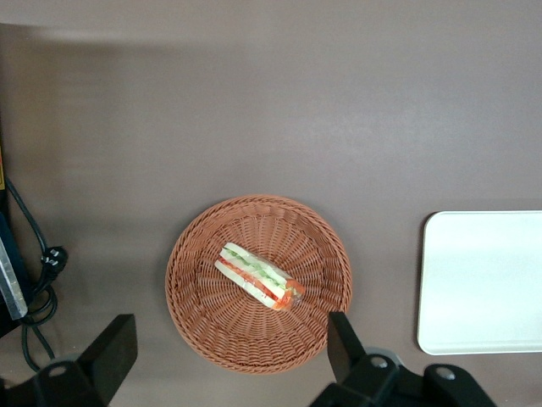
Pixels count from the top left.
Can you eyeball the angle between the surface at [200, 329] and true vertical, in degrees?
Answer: 30
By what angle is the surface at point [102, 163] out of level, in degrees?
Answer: 0
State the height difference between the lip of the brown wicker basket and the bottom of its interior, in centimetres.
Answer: 4.2
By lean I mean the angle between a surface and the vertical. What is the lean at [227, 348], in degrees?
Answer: 30
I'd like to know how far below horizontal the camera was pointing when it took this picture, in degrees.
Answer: 83
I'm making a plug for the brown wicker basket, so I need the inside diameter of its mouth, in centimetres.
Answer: 27.2
